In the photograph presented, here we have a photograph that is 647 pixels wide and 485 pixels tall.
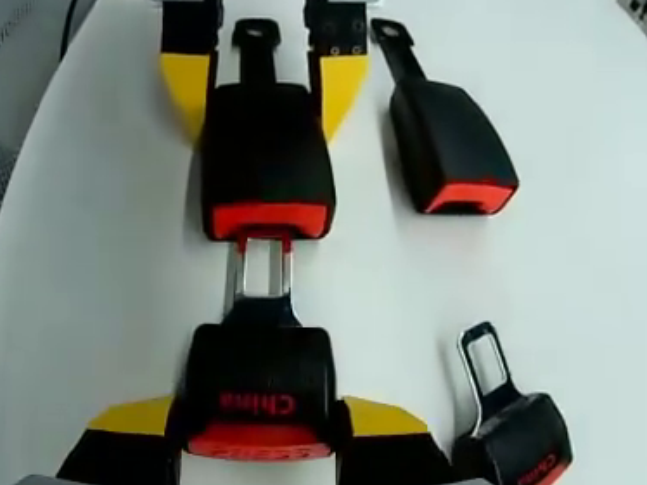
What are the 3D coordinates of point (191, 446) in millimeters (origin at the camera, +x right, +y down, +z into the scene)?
(-38, 65, 98)

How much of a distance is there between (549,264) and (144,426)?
217mm

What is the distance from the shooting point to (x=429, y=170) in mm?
162

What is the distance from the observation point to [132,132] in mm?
168

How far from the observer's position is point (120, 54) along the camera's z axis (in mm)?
190

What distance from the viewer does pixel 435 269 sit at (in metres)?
0.17

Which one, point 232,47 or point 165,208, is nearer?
point 165,208

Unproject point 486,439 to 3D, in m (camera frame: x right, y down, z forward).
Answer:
(0.071, 0.079, 0.126)

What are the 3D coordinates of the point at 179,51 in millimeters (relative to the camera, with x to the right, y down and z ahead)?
(-58, -81, 131)

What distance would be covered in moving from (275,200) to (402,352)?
8.5 cm

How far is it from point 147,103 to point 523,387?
0.834ft

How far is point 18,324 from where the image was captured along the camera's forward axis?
120 millimetres

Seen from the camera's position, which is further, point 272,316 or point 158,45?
point 158,45

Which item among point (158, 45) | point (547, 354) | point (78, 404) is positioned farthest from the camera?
point (158, 45)

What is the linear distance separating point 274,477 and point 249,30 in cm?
24.8

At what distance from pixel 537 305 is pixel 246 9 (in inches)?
10.67

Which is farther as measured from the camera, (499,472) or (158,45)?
(158,45)

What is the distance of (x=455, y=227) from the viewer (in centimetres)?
18.6

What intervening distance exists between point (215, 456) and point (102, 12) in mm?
300

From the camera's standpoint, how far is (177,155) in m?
0.17

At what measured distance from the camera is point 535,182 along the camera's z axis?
0.706ft

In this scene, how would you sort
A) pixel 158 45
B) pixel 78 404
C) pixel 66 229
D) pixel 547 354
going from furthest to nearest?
1. pixel 158 45
2. pixel 547 354
3. pixel 66 229
4. pixel 78 404

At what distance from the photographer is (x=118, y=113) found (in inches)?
6.75
